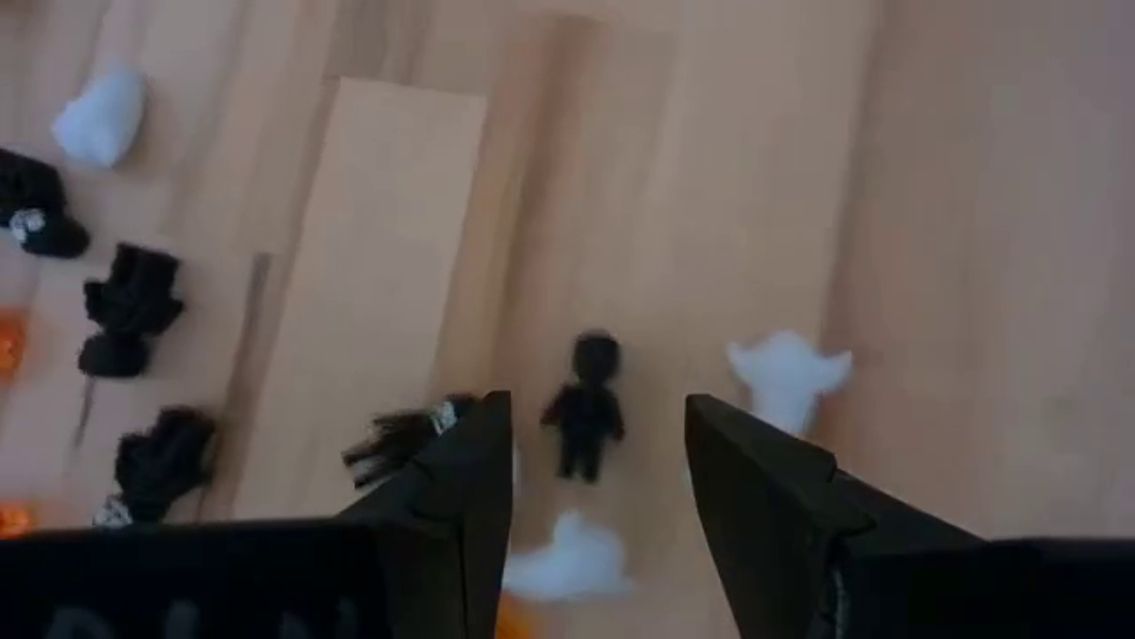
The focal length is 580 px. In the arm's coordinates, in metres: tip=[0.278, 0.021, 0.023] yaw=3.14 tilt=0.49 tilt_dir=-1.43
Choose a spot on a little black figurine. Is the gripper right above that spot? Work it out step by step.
Little black figurine: pixel (586, 409)
Where the gripper would land: (623, 420)
Offset right in the image ~ -0.009 m
Offset up in the image ~ 0.003 m
Image right, in the arm's axes = (cos(yaw), sin(yaw)) = (cos(3.14), sin(3.14)) = (-1.000, 0.002)
Image up, in the arm's axes = (-sin(yaw), cos(yaw)) = (-0.002, -1.000)
Move = offset right * image right + offset up * image up = -0.009 * (-1.000, 0.002) + 0.003 * (-0.002, -1.000) = (0.009, -0.003) m
New position = tip + move = (0.278, 0.021) + (0.009, -0.003) = (0.287, 0.018) m
Distance to move = sqrt(0.009**2 + (-0.003)**2) = 0.009 m
Lined up (within 0.02 m)? 0.009 < 0.02, so yes
